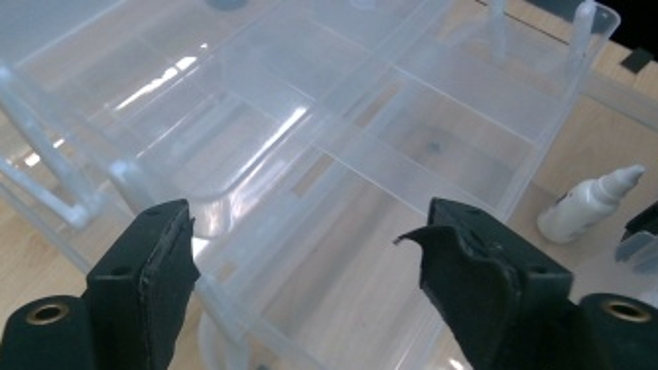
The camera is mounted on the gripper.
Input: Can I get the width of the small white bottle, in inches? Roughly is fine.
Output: 1
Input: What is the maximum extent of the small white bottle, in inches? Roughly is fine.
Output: 3
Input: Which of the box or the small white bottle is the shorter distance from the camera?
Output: small white bottle
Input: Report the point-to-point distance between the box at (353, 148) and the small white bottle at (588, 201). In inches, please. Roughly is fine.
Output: 7
